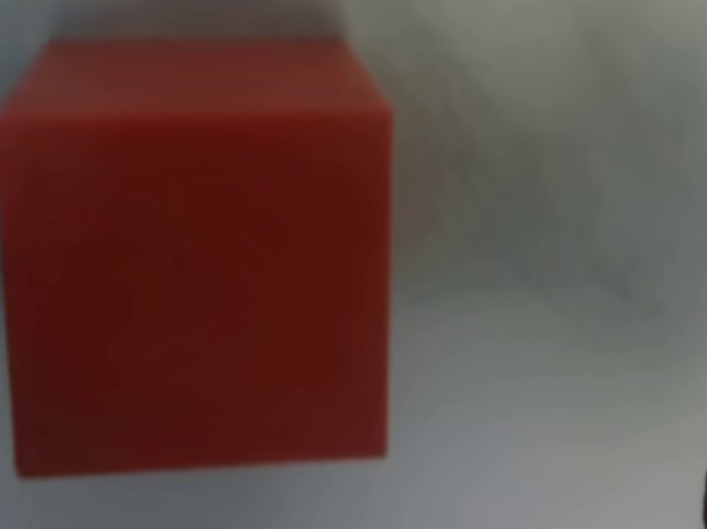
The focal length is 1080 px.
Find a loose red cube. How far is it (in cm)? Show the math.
Location: (191, 255)
Edges: (2, 261), (389, 242)
Size in pixels = sqrt((389 - 2)**2 + (261 - 242)**2) = 387 px
Actual size ~ 4.0 cm
Depth = focal length * actual size / size in pixels = 1080 * 4.0 / 387 = 11.2 cm
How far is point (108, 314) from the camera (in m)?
0.113
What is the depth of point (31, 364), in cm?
11.3
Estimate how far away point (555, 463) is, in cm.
16.2
